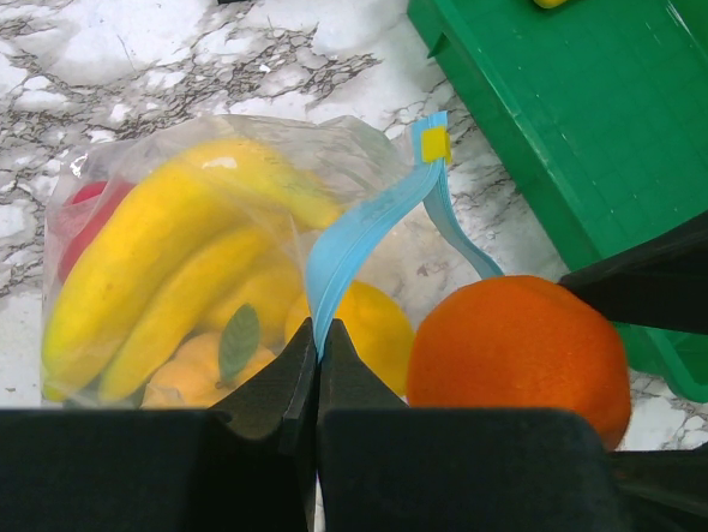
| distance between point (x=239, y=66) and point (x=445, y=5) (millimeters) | 157 |
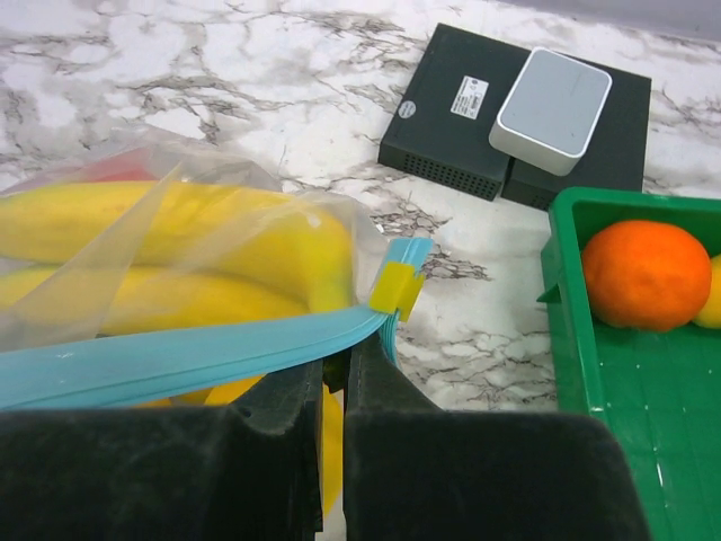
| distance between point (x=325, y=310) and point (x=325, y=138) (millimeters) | 281 |
